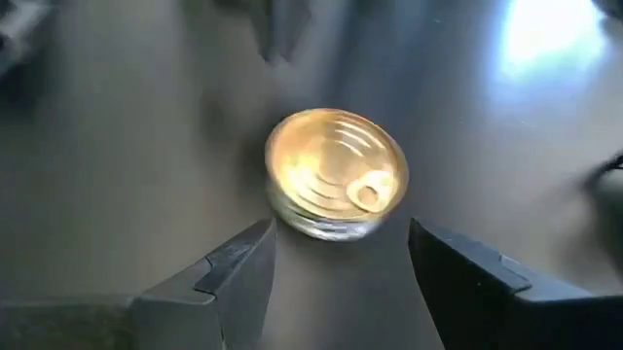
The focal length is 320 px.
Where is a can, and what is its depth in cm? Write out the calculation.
Location: (335, 174)
Opposite edges: (267, 175), (408, 175)
Apparent size = 408 - 267 = 141 px
Real size ≈ 8.8 cm
Depth = focal length * real size / apparent size = 320 * 8.8 / 141 = 20.0 cm
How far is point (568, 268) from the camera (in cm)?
21.4
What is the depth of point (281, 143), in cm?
19.7
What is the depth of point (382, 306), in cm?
18.1
